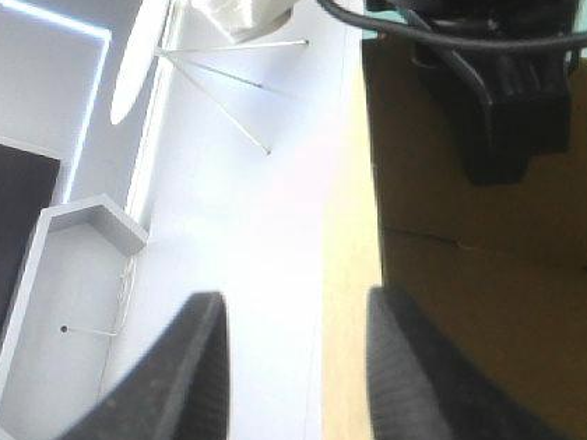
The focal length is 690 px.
The estimated distance from the surface at [380, 331] to the surface at [28, 243] is 18 ft.
